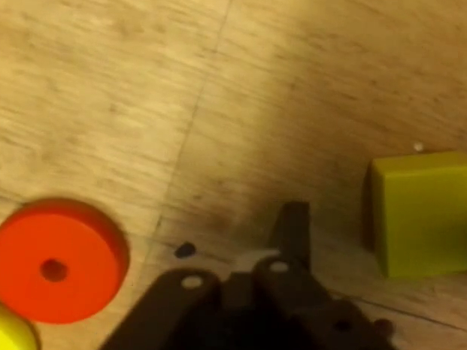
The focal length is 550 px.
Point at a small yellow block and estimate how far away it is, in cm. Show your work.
Position in the image: (426, 185)
Opposite edges: (424, 155), (431, 275)
Apparent span = √((431 − 424)² + (275 − 155)²) = 120 px
Real span ≈ 3.4 cm
Distance from the camera = focal length × real span / apparent span = 550 × 3.4 / 120 = 15.6 cm
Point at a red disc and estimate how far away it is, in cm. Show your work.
Position in the image: (59, 247)
Opposite edges: (57, 199), (57, 323)
Apparent span = 323 − 199 = 124 px
Real span ≈ 3.7 cm
Distance from the camera = focal length × real span / apparent span = 550 × 3.7 / 124 = 16.4 cm
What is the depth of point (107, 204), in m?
0.160
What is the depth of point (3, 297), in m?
0.156
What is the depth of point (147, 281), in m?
0.169
